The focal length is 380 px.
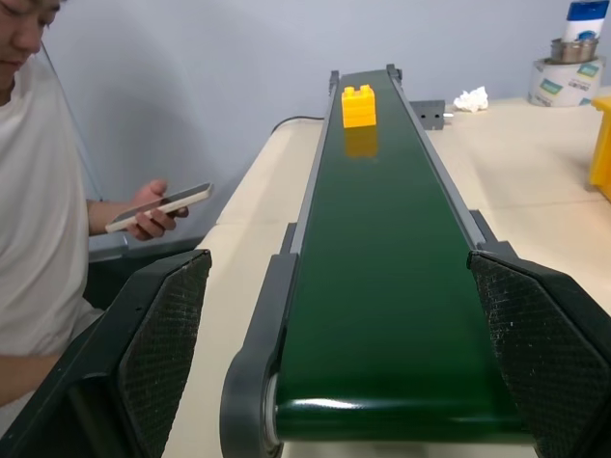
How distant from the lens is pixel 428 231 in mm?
185

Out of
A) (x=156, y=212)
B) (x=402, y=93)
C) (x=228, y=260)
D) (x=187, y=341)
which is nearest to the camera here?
(x=187, y=341)

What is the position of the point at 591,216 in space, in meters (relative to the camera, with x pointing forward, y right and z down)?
(0.307, 0.232, -0.010)

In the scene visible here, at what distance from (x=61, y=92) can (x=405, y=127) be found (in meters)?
0.667

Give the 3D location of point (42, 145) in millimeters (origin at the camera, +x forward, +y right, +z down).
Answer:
(615, -428, -137)

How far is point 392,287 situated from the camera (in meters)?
0.151

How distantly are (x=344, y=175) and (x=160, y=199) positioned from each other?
0.486 meters

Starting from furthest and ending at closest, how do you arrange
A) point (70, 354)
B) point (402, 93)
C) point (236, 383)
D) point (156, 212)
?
point (156, 212) > point (402, 93) > point (236, 383) > point (70, 354)

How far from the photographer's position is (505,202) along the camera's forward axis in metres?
0.349

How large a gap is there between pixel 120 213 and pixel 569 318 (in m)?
0.745

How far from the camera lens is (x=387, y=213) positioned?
206 mm

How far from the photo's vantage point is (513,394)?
0.272 ft

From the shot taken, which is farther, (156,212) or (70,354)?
(156,212)

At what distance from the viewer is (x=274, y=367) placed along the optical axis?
0.120 metres

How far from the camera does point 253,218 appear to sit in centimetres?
39.2

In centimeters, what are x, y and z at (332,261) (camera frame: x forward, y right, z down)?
(17.1, 1.2, 1.5)

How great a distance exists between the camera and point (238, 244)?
0.350m

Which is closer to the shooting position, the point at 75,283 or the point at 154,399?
the point at 154,399

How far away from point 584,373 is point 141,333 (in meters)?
0.072

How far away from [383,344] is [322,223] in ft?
0.292

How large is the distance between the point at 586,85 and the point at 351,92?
41.0cm

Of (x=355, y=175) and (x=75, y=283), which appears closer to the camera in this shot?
(x=355, y=175)

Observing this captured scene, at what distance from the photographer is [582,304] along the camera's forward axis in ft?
0.222
